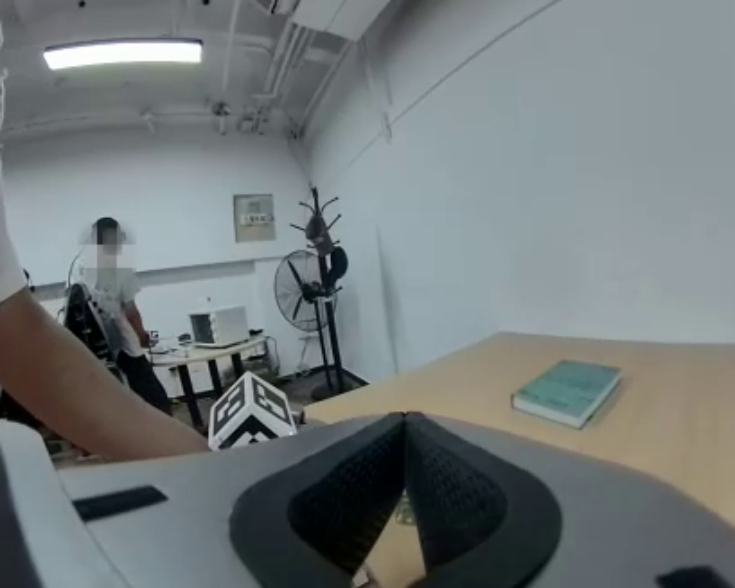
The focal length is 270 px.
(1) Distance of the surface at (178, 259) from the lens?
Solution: roughly 2.81 m
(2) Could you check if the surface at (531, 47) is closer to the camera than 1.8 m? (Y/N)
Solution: Y
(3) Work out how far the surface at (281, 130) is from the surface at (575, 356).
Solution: roughly 3.84 m
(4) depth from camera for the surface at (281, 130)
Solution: roughly 3.17 m
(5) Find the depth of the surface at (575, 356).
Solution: roughly 0.73 m
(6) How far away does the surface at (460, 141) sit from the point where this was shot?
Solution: roughly 1.23 m
